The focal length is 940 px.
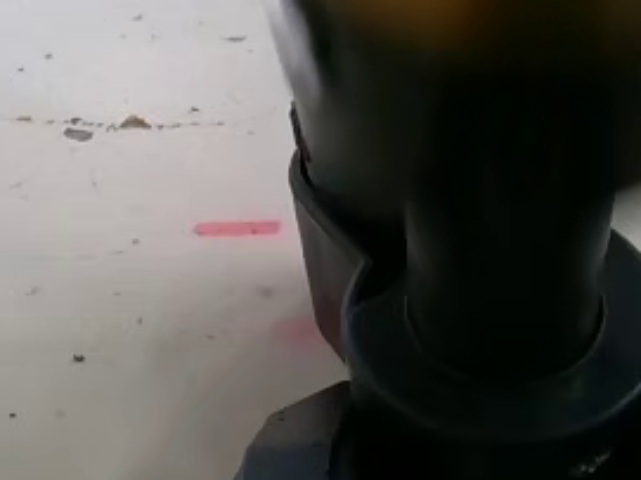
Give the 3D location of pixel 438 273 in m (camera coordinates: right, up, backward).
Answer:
(0.009, -0.003, -0.071)

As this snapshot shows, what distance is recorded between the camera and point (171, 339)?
0.375 ft

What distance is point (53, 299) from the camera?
0.120 m

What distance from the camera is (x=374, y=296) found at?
0.084m

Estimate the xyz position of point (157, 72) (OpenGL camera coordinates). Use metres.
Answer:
(-0.025, 0.026, -0.151)

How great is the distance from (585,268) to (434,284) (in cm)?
1.2

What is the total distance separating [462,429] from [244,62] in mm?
92

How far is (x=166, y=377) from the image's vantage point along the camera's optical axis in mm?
110

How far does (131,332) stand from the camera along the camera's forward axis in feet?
0.379

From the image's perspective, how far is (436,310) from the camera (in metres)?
0.074

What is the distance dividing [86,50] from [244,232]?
0.167 ft

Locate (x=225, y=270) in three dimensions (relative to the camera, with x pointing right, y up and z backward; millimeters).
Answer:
(-12, -4, -121)

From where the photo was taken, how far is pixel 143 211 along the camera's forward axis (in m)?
0.130

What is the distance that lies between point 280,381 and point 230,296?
15 mm

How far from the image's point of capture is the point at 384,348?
80 mm

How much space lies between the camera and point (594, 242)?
6.8 cm
